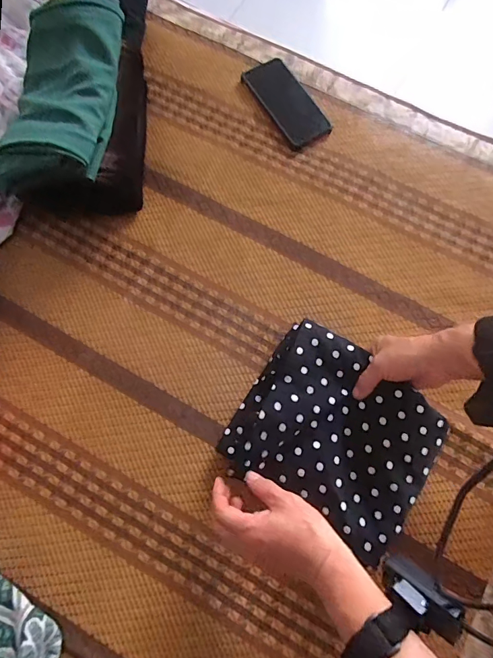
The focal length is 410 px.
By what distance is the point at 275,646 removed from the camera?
0.485 m

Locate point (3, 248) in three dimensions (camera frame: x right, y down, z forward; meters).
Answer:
(-0.359, -0.119, 0.596)

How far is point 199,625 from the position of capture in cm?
49.6

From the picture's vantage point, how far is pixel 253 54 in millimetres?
686

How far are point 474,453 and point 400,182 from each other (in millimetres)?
405

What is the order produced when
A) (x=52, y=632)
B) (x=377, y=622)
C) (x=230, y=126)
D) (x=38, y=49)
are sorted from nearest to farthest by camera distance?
(x=377, y=622) < (x=52, y=632) < (x=38, y=49) < (x=230, y=126)

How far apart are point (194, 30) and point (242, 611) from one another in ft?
2.922

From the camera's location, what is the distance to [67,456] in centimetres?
53.7

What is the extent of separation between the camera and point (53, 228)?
1.997 ft

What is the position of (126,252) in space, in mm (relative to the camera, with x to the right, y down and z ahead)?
(-177, -113, 597)

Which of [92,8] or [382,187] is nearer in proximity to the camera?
[92,8]

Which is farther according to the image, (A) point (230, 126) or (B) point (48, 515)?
(A) point (230, 126)

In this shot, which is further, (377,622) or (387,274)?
(387,274)

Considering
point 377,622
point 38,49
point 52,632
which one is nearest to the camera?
point 377,622

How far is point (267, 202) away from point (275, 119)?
0.151 meters

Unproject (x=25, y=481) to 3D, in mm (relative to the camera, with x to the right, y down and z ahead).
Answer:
(-284, 196, 531)

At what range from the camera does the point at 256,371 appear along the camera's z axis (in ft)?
1.840

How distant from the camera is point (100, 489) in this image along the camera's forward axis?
526mm

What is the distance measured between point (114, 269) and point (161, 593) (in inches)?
16.76

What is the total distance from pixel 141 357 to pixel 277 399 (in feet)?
0.674

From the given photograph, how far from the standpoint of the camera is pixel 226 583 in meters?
0.507

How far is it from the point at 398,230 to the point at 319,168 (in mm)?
156

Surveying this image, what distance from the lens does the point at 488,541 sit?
51.0 centimetres
